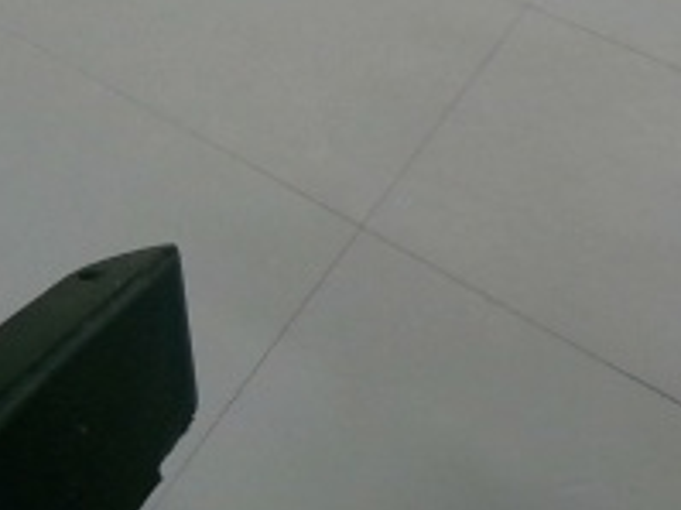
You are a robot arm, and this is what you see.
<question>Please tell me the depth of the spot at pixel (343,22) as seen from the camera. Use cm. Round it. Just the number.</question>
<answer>24</answer>
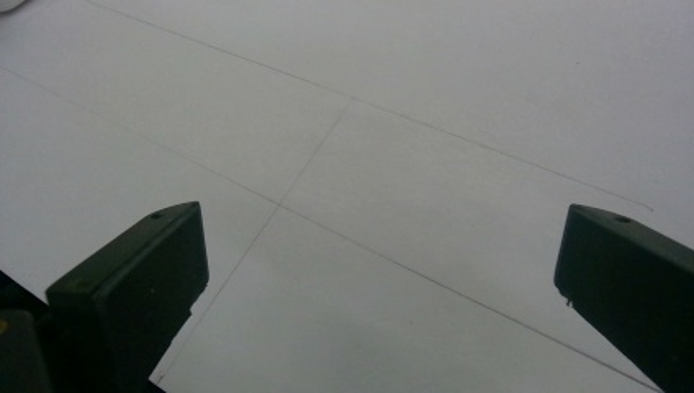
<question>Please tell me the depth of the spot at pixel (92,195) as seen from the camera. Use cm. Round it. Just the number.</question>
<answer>23</answer>
